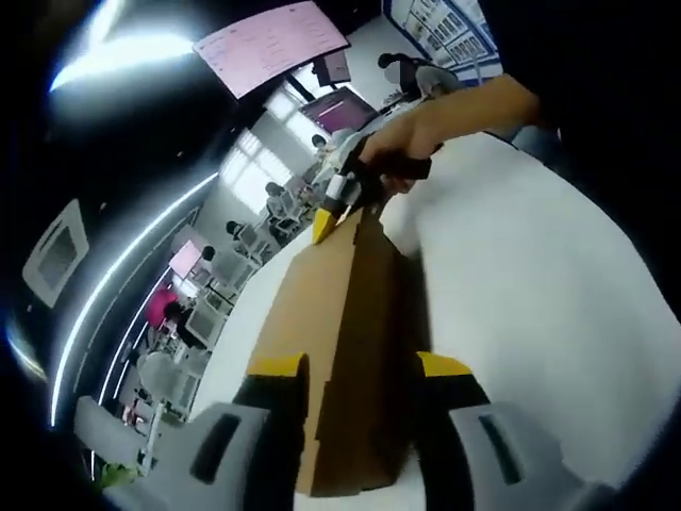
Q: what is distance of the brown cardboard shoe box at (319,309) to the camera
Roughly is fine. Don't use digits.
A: One hundred eighty-eight millimetres.
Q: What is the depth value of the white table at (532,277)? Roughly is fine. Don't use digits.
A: One hundred fifty-five millimetres.
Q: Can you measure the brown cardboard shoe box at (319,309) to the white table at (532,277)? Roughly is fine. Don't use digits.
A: One hundred ninety-four millimetres.
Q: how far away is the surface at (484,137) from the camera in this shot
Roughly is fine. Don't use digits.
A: Three hundred seventy-three millimetres.
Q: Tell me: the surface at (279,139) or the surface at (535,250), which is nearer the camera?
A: The surface at (535,250).
